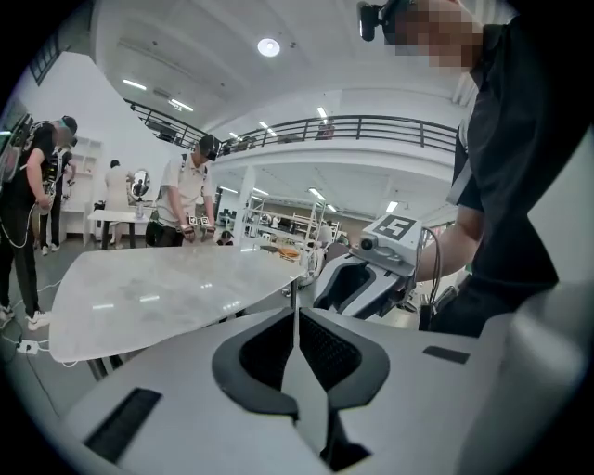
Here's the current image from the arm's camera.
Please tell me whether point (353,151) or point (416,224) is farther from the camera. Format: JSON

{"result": "point (353,151)"}

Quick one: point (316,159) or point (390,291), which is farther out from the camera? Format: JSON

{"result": "point (316,159)"}

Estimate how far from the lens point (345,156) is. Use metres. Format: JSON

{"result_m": 2.26}

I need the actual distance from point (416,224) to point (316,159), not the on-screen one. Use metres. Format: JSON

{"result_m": 2.82}

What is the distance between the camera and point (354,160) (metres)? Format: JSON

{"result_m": 2.20}

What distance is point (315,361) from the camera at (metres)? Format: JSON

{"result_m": 0.08}

